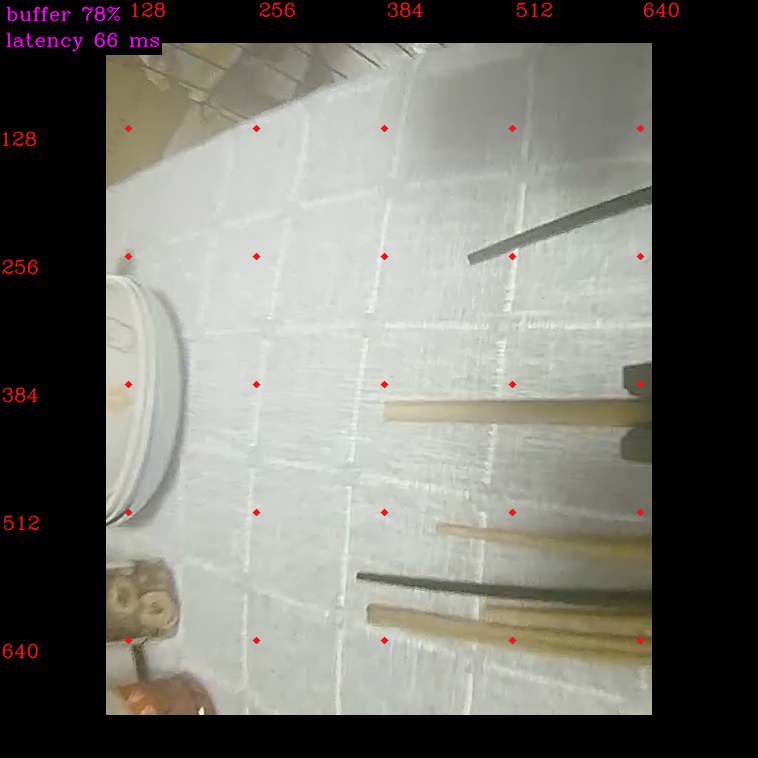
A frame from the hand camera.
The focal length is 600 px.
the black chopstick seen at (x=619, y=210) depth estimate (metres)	0.210
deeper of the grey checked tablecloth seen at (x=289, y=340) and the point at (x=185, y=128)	point at (x=185, y=128)
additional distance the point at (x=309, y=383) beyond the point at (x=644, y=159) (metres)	0.093
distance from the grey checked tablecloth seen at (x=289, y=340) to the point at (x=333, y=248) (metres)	0.053
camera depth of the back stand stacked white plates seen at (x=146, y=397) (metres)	0.335
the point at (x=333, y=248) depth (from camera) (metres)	0.303
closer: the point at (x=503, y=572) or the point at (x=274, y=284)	point at (x=503, y=572)
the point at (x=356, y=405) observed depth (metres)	0.277
